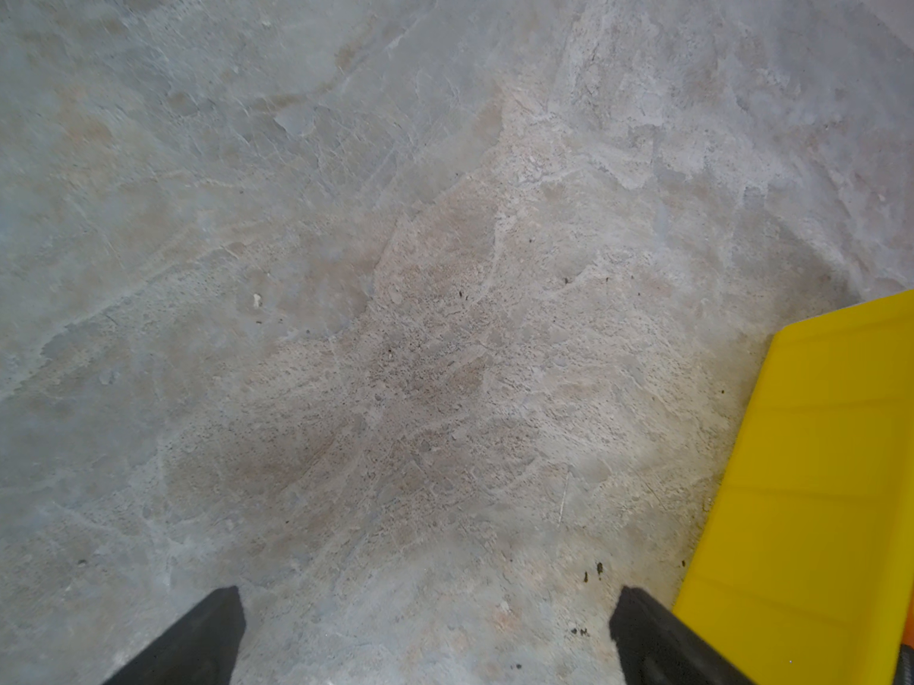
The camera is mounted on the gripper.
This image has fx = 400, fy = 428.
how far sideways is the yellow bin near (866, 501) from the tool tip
For the yellow bin near (866, 501): 0.157 m right.
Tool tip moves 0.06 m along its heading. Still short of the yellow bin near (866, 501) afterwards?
nope
